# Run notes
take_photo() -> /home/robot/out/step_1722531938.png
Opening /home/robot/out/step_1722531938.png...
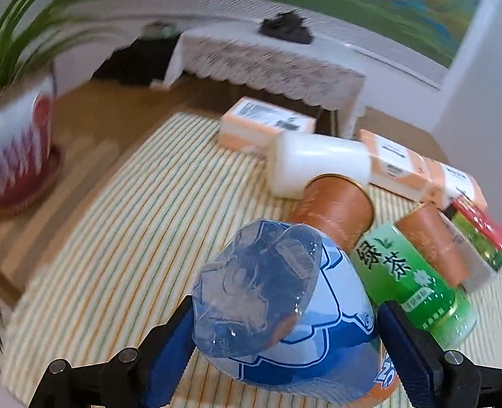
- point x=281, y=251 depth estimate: 9.0 cm
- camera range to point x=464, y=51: 107.0 cm
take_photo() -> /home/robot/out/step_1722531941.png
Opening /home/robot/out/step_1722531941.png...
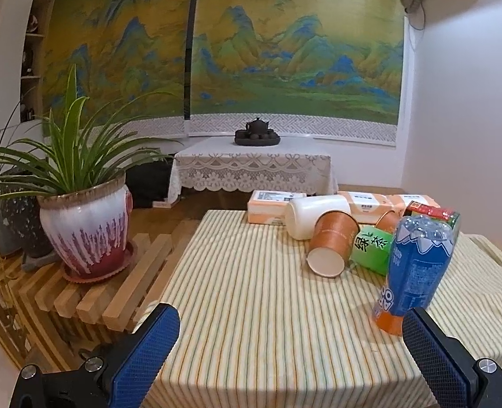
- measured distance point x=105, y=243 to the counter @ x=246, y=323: 23.7 cm
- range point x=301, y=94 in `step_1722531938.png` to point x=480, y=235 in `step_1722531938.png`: 85.0 cm
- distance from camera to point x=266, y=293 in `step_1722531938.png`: 8.2 cm
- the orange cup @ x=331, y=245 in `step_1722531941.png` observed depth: 33.9 cm
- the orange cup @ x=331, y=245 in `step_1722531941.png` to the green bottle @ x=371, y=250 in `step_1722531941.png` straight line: 5.9 cm
